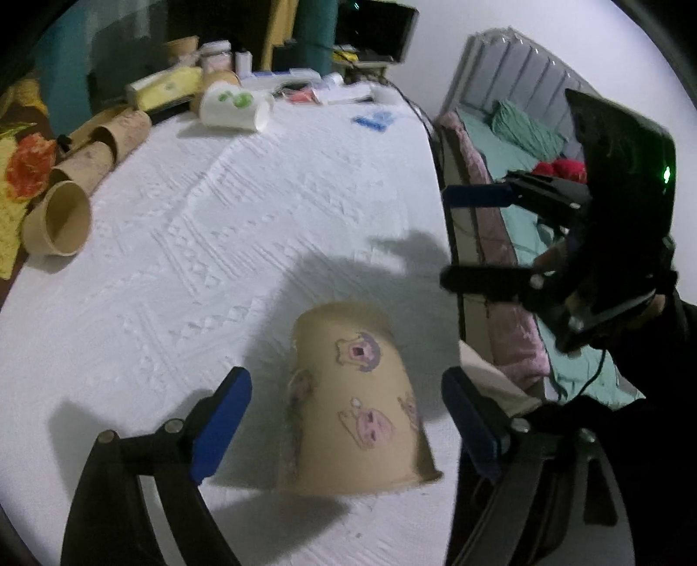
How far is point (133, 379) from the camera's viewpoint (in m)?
0.128

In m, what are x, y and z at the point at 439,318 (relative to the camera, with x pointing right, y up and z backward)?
(0.071, -0.017, -0.195)

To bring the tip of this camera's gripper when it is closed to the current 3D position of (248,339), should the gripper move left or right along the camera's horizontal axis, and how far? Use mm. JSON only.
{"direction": "left", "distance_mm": 61}

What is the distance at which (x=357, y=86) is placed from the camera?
0.420m

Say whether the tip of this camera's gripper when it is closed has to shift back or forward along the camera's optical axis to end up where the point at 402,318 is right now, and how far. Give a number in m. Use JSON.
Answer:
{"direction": "forward", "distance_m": 0.058}

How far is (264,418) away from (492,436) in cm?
11.9

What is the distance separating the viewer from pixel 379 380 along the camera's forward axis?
98mm

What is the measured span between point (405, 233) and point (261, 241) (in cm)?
12.7

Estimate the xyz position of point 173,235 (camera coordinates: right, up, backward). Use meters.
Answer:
(-0.147, 0.052, -0.191)

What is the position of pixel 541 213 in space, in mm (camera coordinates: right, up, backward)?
(144, 61, -150)

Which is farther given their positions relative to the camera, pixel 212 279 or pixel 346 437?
pixel 212 279

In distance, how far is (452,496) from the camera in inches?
4.96

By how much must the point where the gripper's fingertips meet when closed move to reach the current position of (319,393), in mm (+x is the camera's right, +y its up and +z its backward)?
(-10, -2, 35)

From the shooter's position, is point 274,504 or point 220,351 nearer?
point 274,504

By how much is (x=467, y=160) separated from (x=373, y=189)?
1.228m

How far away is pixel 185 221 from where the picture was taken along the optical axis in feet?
0.658

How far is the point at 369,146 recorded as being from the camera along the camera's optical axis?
314 mm

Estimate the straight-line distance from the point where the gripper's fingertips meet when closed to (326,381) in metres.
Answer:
0.033

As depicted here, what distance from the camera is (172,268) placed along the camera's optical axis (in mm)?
175

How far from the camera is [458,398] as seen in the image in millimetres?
94

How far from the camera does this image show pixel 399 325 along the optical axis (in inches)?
7.29

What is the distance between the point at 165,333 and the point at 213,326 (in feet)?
0.119

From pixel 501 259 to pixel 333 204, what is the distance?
0.738 m

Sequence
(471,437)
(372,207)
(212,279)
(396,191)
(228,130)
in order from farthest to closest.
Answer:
1. (228,130)
2. (396,191)
3. (372,207)
4. (212,279)
5. (471,437)

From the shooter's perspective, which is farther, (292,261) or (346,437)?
(292,261)

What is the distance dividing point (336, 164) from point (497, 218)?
2.612 ft

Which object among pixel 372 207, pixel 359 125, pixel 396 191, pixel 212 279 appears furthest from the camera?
pixel 359 125
